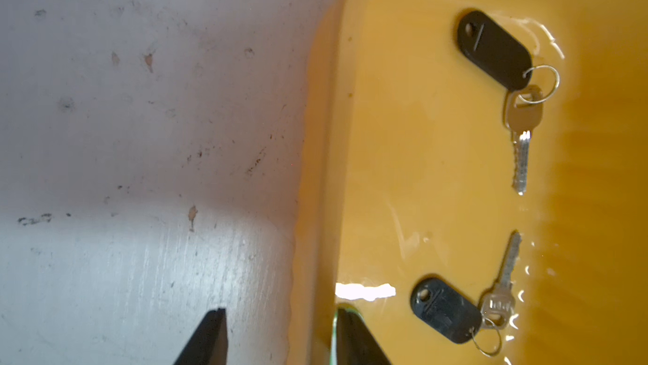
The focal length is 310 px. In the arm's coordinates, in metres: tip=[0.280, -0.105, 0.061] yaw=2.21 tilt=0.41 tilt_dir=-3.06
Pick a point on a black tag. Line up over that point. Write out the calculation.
Black tag: pixel (488, 46)
Going straight down, the gripper lands at: (278, 330)
Error right in the picture ≈ 0.107 m
Error up in the picture ≈ 0.089 m
Picture right, in the arm's axes = (cos(yaw), sin(yaw)) = (cos(2.21), sin(2.21)) = (-0.597, 0.803)
Picture up, in the arm's axes = (-sin(yaw), cos(yaw)) = (-0.803, -0.597)
Move = error right × picture right + error up × picture up = 0.107 × (-0.597, 0.803) + 0.089 × (-0.803, -0.597) = (-0.135, 0.033) m
New position = tip + move = (0.280, -0.105) + (-0.135, 0.033) = (0.145, -0.072) m
Length of the move = √((-0.135)² + 0.033²) = 0.139 m
Lined up already (within 0.02 m)? 0.139 ≥ 0.02, so no
